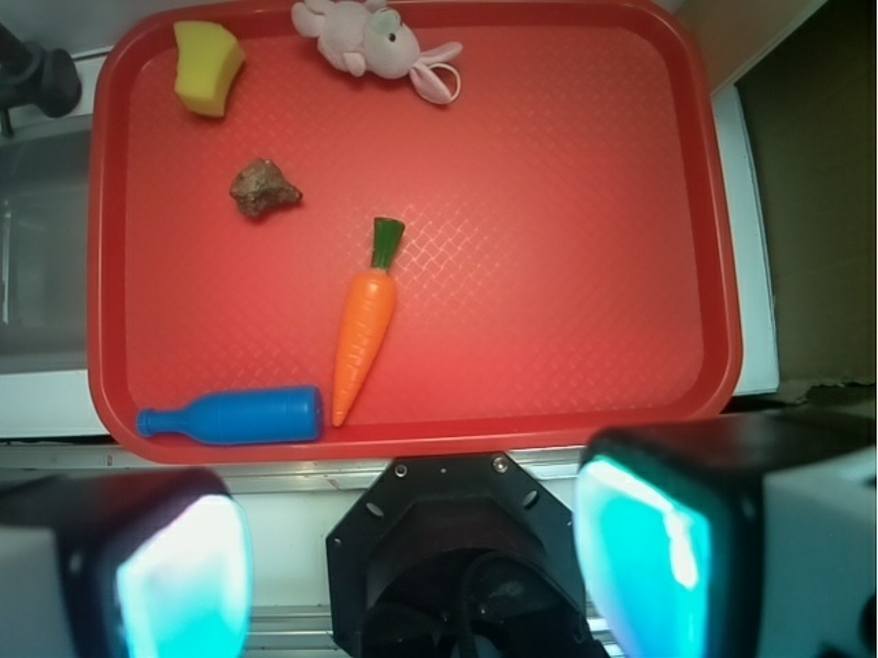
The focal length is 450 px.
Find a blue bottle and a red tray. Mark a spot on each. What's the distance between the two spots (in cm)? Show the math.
Blue bottle: at (272, 414), depth ≈ 25.0 cm
Red tray: at (568, 307), depth ≈ 29.8 cm
Difference across the image ≈ 19.1 cm
Depth difference = 29.8 - 25.0 = 4.8 cm
Total distance = sqrt(difference across the image^2 + depth difference^2) = sqrt(19.1^2 + 4.8^2) = 19.7 cm
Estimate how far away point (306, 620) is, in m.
0.28
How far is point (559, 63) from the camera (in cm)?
31.2
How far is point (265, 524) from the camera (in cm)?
27.7
